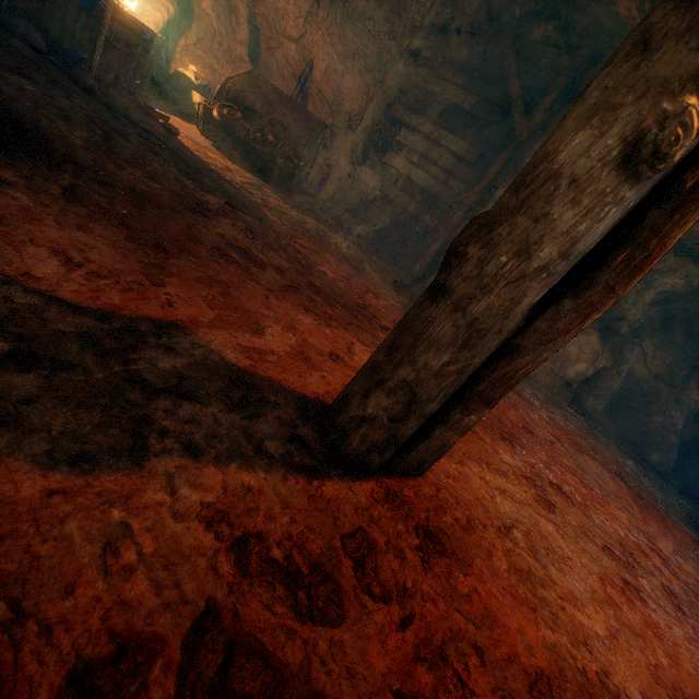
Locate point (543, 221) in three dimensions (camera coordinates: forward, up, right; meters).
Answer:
(1.00, 0.37, 0.55)

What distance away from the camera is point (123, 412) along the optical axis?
0.99 m

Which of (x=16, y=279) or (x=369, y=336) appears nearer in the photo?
(x=16, y=279)

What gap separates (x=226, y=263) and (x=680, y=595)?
3559mm

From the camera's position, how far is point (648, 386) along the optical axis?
23.4 ft

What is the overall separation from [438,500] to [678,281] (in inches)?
303

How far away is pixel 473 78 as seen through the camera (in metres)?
6.51

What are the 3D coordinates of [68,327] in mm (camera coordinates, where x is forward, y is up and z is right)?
(1086, 70, -874)

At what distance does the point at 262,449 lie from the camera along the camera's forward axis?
1180 millimetres

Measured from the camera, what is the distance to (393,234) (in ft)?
28.0

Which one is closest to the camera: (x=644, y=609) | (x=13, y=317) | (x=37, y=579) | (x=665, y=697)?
(x=37, y=579)

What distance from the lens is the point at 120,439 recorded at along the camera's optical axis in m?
0.93

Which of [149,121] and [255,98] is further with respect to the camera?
[255,98]

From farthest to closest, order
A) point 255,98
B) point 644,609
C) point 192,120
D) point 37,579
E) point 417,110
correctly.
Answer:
point 417,110, point 192,120, point 255,98, point 644,609, point 37,579

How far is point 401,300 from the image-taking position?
15.3 ft

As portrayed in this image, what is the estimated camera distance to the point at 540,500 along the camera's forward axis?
2.09 meters

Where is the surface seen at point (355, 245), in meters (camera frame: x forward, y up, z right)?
(5.36, 1.60, 0.09)

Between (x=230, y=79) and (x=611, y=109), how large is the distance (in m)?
6.04

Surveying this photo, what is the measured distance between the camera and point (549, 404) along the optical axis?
16.4 feet

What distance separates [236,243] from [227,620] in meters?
2.37

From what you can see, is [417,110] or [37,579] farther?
[417,110]

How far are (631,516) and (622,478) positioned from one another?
3.19 ft

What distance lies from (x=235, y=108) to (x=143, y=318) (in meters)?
5.12
